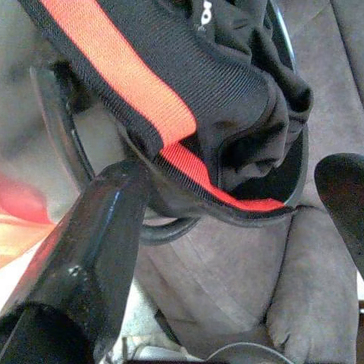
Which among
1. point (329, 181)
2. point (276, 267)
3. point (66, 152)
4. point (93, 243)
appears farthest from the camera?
point (276, 267)

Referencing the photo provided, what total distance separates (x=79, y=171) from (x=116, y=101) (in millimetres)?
41

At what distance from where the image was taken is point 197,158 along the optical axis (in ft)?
0.44

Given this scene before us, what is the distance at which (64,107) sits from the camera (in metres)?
0.12

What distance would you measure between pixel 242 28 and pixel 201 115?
0.09 meters

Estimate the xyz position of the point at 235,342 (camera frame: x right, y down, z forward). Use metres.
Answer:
(0.124, 0.371, 0.707)

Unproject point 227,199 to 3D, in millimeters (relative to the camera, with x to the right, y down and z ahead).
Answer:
(21, 8, 143)

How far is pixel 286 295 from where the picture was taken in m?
0.72

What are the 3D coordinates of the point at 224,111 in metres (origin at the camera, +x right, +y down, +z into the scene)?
(0.016, -0.026, 0.113)

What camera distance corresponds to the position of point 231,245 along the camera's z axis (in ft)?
2.32

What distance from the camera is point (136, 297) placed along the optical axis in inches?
30.04

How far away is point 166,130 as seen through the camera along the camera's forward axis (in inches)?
4.23

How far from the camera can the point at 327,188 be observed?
10.0cm

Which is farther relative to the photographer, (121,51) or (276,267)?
(276,267)

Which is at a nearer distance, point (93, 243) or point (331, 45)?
point (93, 243)

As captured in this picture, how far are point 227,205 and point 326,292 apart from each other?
2.415ft

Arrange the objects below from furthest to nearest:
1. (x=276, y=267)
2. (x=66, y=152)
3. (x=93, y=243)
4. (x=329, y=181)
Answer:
(x=276, y=267) → (x=66, y=152) → (x=329, y=181) → (x=93, y=243)

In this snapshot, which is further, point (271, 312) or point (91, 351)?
point (271, 312)

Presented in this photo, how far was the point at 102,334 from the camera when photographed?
62 mm

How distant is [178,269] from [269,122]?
21.50 inches

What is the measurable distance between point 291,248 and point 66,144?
0.83m

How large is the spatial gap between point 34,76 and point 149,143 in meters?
0.05

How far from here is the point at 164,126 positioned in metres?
0.11
